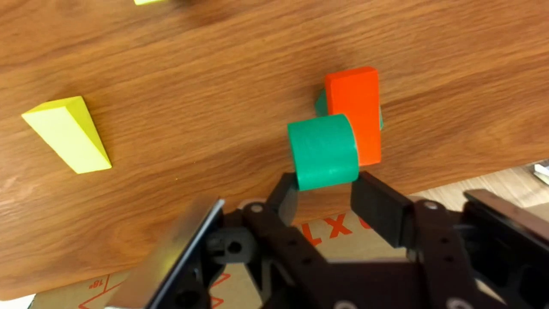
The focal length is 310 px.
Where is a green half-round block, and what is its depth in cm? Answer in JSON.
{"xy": [323, 144], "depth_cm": 14.9}
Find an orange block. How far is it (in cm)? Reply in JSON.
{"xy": [353, 84], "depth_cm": 17.8}
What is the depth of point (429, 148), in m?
0.267
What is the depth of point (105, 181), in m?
0.267
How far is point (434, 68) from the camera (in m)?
0.236
